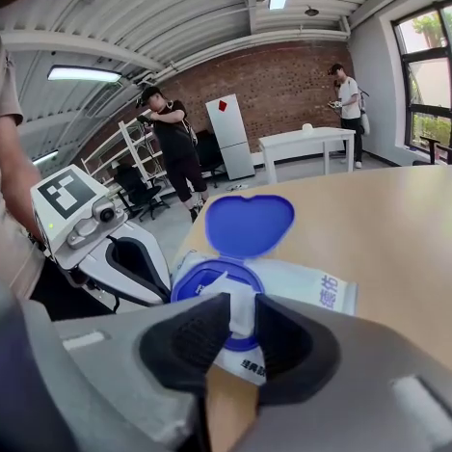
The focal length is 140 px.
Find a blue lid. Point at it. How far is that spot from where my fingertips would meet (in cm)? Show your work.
Where the fingertips would meet: pixel (232, 289), depth ≈ 10.7 cm
Blue lid: pixel (243, 228), depth ≈ 16.0 cm
Ahead = object depth − fingertip depth = 16.0 − 10.7 = 5.3 cm
Right of the fingertips ≈ 0.9 cm
Down from the fingertips ≈ -4.5 cm
Total distance = √(ahead² + right² + down²) = √(5.3² + 0.9² + (-4.5)²) = 7.0 cm
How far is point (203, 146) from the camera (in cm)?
277.2
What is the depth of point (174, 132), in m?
1.306
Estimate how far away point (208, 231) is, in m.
0.168
